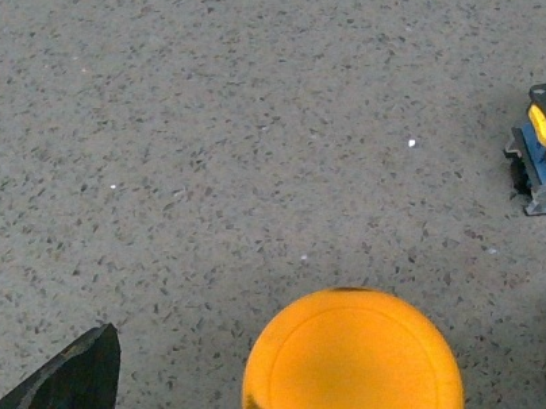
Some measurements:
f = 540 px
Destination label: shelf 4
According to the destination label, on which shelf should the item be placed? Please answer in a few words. Shelf 4
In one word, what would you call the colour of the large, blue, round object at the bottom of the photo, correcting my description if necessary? Orange
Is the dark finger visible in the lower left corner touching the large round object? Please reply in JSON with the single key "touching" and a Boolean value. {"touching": false}
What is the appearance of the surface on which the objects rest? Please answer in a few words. A speckled grey surface
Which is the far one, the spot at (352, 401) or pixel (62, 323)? Pixel (62, 323).
